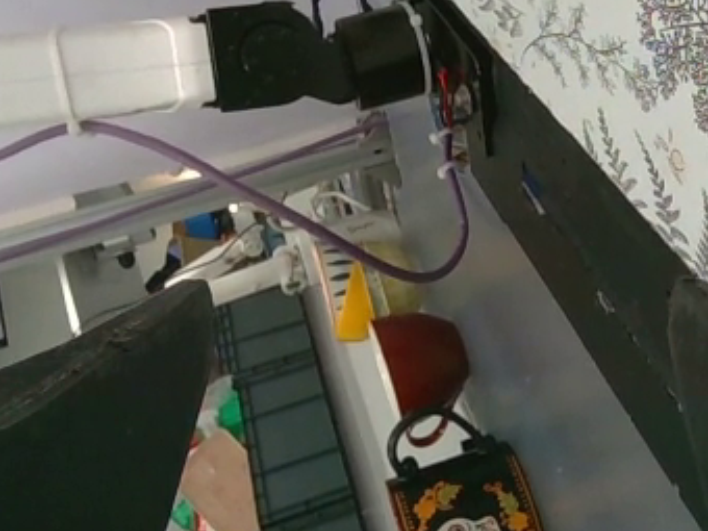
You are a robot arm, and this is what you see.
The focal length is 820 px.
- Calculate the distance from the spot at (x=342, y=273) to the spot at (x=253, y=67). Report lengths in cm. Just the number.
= 45.2
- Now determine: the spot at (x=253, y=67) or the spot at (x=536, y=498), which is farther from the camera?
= spot at (x=536, y=498)
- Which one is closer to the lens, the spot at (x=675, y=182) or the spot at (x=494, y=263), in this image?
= spot at (x=675, y=182)
